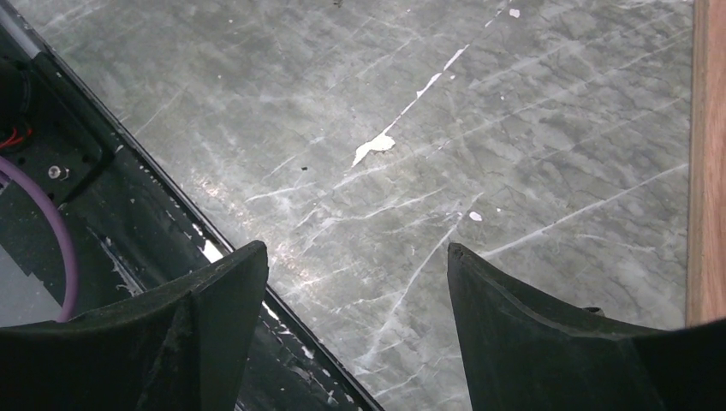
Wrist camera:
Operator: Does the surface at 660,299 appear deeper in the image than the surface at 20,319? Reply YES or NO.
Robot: NO
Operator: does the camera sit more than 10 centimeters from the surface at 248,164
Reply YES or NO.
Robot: YES
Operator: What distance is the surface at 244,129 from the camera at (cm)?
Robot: 27.5 centimeters
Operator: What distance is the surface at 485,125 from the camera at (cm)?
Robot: 25.0 centimeters
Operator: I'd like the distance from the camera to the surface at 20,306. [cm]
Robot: 28.4 centimeters
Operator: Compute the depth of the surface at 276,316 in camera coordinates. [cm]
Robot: 25.9 centimeters
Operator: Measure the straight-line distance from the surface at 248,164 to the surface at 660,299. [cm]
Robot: 28.5 centimeters
